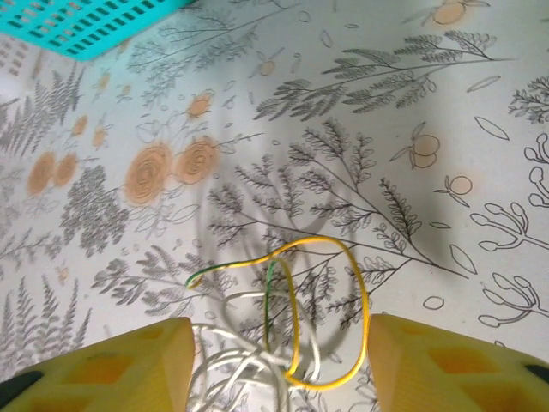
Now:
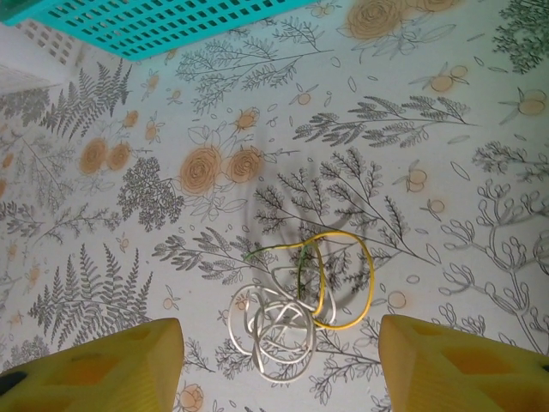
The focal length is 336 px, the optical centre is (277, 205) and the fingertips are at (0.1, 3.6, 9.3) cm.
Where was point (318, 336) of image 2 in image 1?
[294, 398]
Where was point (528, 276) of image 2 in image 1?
out of view
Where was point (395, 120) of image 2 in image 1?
[386, 73]
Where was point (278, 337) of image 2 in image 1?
[238, 401]
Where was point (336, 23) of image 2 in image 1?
out of view
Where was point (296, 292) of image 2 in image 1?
[262, 330]
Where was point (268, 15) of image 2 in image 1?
out of view
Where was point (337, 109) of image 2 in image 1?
[308, 73]
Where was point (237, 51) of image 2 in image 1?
[190, 30]
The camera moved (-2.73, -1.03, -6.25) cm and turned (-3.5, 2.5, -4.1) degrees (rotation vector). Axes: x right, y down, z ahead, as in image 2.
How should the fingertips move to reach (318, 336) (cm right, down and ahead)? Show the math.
In image 1: (294, 398)
Lens distortion: small
With the camera's turn undone = (294, 398) rotated by (3.5, -2.5, 4.1) degrees = (266, 372)
Parallax in x = 266 - 318 = -52 px
Pixels from centre = 266 - 277 = -11 px
Depth = (focal length · move right - pixels from centre · move ahead) / parallax = (336 · (-2.73) - (-11) · (-6.25)) / (-52) = (-917.28 - 68.75) / (-52) = -986.03 / (-52) = 19.0 cm
Right of the camera = (x - centre x) · depth / focal length = (318 - 277) · 19.0 / 336 = 2.3 cm
Down from the camera = (y - centre y) · depth / focal length = (336 - 205) · 19.0 / 336 = 7.4 cm
Offset = (right, down, depth) - fingertips = (2.3, 7.4, 19.0) - (0.1, 3.6, 9.3) = (2.2, 3.8, 9.7) cm
Between the fingers? no
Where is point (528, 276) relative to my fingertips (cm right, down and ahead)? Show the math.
In image 1: out of view, so can't triangulate
Depth by eye ≈ 15.4 cm
Right of the camera ≈ 11.7 cm
Down from the camera ≈ 3.3 cm
Offset = (right, down, depth) - fingertips = (11.7, 3.3, 15.4) - (0.1, 3.6, 9.3) = (11.6, -0.3, 6.1) cm
Between the fingers? no
